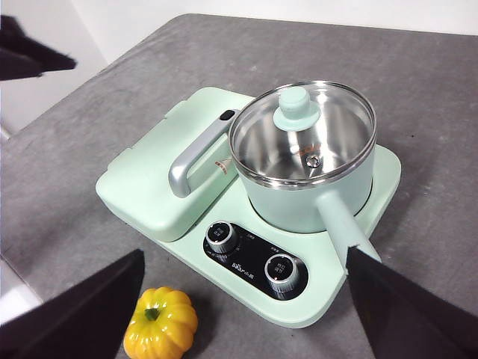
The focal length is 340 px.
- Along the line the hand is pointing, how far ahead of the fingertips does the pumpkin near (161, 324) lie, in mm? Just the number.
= 173
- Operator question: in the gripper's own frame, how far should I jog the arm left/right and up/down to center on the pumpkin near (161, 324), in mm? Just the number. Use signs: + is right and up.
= -88, -200
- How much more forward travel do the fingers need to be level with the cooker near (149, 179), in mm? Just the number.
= 312
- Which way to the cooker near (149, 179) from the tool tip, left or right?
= left
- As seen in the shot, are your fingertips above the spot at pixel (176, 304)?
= yes
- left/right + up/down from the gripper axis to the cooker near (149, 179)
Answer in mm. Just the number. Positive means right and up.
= -127, -91
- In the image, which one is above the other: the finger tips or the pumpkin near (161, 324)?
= the finger tips
